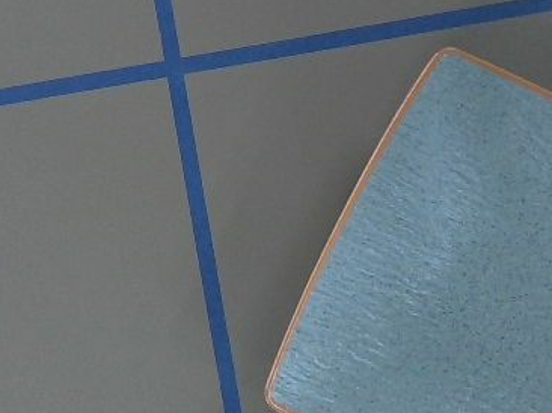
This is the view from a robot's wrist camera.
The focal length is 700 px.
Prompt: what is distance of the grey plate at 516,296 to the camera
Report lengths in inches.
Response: 14.8 in.

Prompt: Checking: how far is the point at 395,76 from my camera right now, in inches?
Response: 16.5 in.

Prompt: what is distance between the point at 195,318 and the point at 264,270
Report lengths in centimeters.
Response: 5.1 cm.

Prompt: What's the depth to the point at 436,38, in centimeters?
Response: 41.9 cm.

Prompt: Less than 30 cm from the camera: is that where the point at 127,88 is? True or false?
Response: False.

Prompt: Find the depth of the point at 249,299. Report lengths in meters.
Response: 0.428 m.

